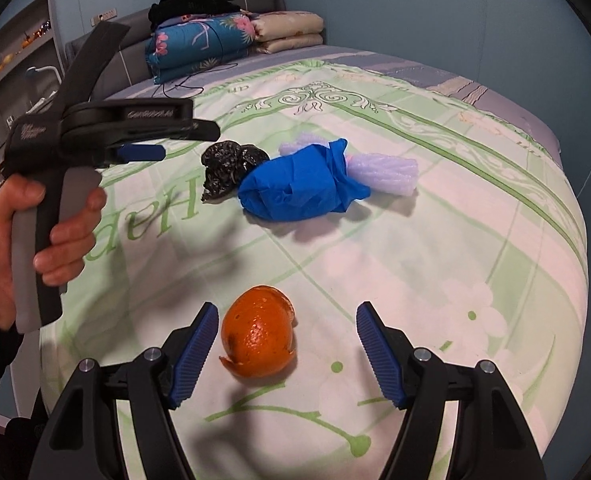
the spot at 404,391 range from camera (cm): 6.2
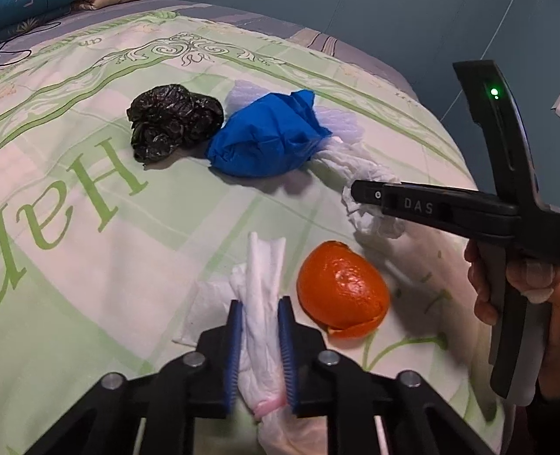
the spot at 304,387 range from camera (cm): 6.8
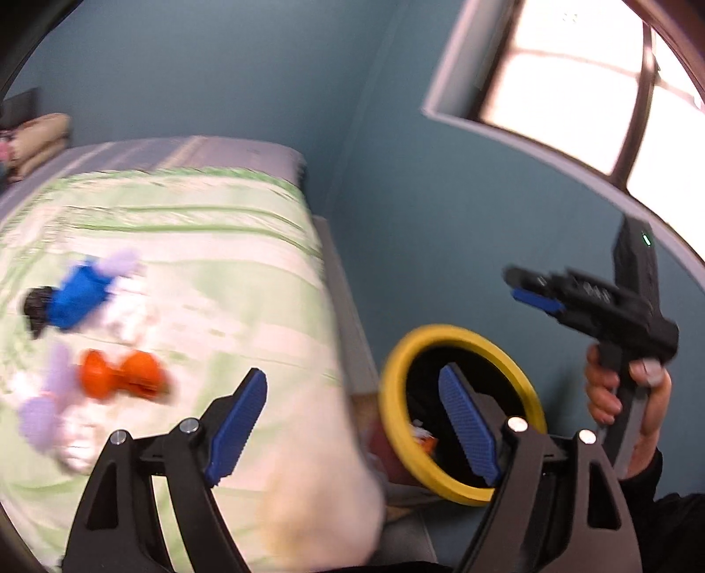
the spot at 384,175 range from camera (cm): 103.3
